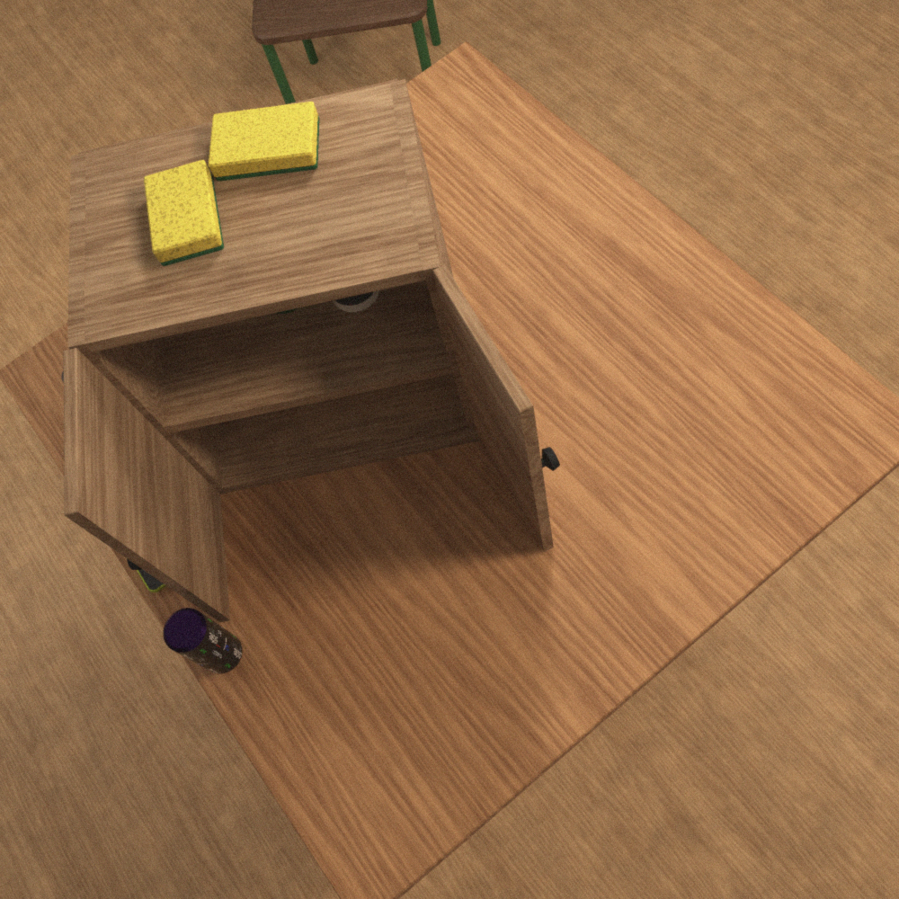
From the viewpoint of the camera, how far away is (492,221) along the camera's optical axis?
1.47 meters

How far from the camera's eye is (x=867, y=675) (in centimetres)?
201.2

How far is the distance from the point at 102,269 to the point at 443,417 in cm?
49.6

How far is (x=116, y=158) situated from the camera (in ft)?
3.52

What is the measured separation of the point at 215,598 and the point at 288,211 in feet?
1.66

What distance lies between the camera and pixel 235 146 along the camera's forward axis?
40.19 inches

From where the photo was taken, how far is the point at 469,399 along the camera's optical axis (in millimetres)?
1188

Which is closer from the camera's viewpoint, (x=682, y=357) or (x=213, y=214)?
(x=213, y=214)

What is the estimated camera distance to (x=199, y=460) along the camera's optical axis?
4.125ft

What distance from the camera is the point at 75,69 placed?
309.8 centimetres

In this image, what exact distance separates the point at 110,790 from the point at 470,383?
1.54 metres

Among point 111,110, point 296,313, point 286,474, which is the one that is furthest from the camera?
point 111,110

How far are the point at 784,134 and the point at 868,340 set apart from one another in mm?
658

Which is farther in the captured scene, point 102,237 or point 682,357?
point 682,357

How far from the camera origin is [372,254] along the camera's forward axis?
0.97m

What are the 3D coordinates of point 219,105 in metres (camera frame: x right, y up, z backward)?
(-0.699, 1.046, -2.942)

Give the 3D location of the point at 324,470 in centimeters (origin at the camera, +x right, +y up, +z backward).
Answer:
(-17.3, -2.9, -133.2)
